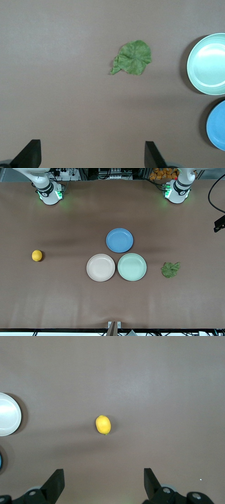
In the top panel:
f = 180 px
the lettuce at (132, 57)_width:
0.12 meters
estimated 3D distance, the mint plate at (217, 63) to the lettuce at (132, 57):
0.28 meters
